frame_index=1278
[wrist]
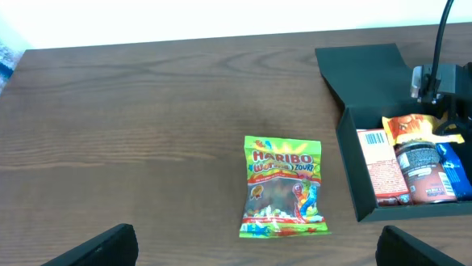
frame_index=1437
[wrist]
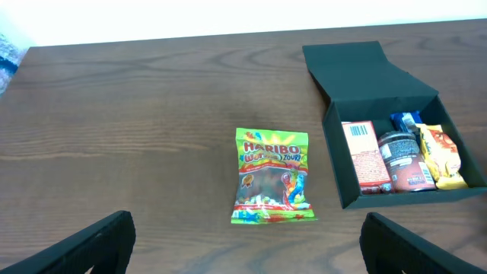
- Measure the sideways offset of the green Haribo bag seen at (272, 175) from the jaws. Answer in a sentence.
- Seen from the wrist camera, the green Haribo bag seen at (272, 175) is offset from the fingertips by 46 millimeters to the right.
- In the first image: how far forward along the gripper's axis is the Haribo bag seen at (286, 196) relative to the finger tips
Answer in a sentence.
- Looking down the gripper's axis, the fingertips are behind the Haribo bag seen at (286, 196) by 276 millimeters.
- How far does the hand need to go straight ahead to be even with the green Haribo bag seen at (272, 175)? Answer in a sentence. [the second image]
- For the fingertips to be even with the green Haribo bag seen at (272, 175), the arm must advance 290 millimeters.
